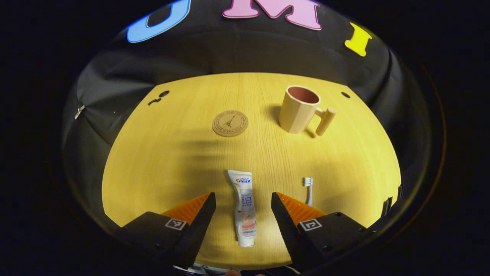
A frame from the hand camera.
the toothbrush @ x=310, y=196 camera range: 8 in
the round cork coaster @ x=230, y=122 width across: 4 in
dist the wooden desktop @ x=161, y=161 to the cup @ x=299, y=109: 13 in
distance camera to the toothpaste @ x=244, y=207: 7 in
